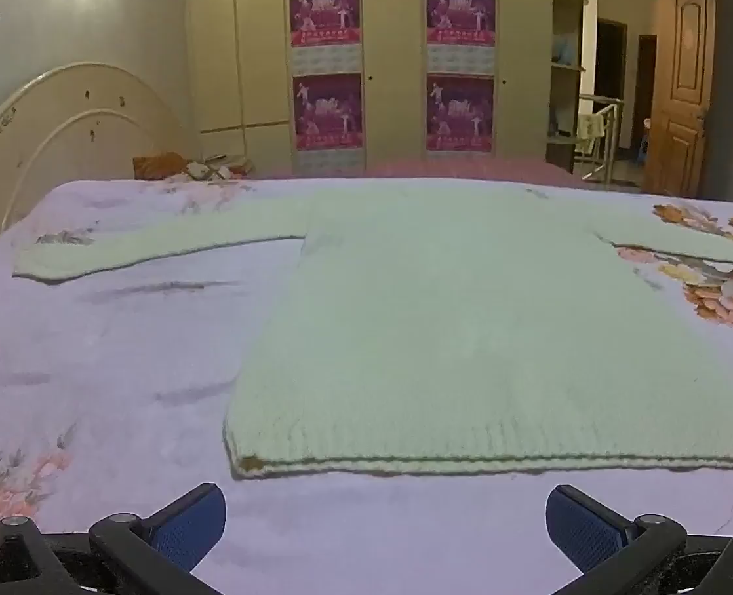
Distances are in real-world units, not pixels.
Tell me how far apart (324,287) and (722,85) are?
351.7 cm

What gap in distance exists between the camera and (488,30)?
2496mm

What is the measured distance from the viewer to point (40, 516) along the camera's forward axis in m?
0.225

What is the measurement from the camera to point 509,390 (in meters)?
0.319

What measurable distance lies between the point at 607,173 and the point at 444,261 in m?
4.851

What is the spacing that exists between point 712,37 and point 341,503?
11.317 ft

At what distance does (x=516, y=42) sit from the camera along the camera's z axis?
2.519 metres

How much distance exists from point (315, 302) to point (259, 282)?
7.8cm

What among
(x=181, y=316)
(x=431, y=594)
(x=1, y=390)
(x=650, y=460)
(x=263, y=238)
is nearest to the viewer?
(x=431, y=594)

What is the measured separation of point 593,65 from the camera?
506.4 cm

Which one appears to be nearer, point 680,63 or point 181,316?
point 181,316

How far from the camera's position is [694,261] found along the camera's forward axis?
1.792ft

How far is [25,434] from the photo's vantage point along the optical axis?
0.946 feet

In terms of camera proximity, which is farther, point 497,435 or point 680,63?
point 680,63

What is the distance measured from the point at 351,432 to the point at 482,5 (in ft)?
9.379

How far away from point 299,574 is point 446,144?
2.857 meters

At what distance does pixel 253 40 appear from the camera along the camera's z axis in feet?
8.318

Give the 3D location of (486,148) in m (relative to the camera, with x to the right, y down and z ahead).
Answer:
(0.700, -0.912, 2.822)

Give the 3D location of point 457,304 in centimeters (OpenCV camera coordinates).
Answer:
(8.1, 0.5, 43.5)

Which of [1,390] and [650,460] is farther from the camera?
[1,390]

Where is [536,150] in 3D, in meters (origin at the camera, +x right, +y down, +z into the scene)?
(1.021, -0.932, 2.826)

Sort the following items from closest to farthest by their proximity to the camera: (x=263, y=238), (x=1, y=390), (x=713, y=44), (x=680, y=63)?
(x=1, y=390) → (x=263, y=238) → (x=713, y=44) → (x=680, y=63)

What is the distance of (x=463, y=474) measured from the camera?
0.256m
